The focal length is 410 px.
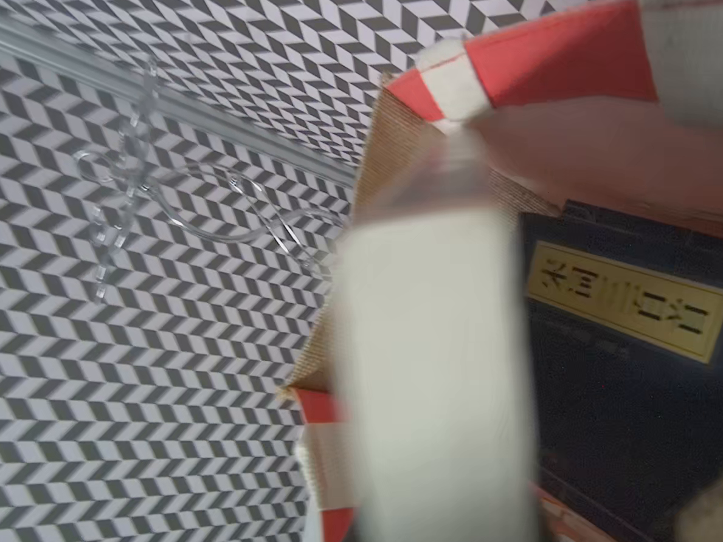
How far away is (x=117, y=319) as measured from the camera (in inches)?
23.75

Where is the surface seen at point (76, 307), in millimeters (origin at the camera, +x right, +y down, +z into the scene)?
(-364, 44, 581)

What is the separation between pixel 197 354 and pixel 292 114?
36.4 cm

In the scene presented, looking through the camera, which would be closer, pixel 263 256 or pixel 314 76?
pixel 314 76

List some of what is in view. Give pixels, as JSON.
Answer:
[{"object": "labelled navy book", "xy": [692, 399]}]

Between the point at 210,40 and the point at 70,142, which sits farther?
the point at 70,142

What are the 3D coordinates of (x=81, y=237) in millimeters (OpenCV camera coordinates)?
(-360, -41, 584)

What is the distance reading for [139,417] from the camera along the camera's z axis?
0.618 metres

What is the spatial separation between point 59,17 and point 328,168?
1.221 ft

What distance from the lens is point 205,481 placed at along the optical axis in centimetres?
66.0

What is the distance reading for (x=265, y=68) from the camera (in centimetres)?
50.3

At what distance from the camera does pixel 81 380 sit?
584 mm

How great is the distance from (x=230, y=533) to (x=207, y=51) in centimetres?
65.2

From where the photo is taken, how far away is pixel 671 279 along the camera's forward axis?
15.8 cm

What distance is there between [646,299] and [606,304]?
1.7 centimetres

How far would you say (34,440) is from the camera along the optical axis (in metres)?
0.561

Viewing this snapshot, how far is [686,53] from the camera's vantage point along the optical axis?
0.085 meters
